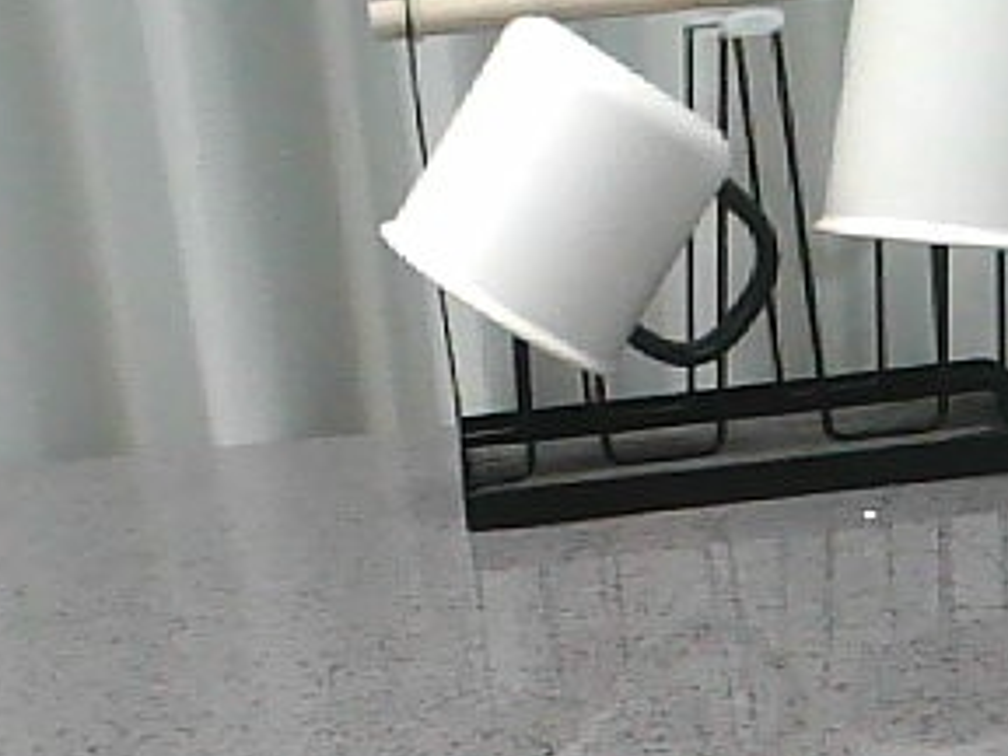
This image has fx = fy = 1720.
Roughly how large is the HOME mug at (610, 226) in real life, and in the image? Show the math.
Physical size ≈ 12.5 cm
Endpoints: (451, 124), (755, 319)
Apparent size = √((755 − 451)² + (319 − 124)²) = 361 px
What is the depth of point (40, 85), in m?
0.746
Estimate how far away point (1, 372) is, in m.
0.773
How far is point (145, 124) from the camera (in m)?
0.747
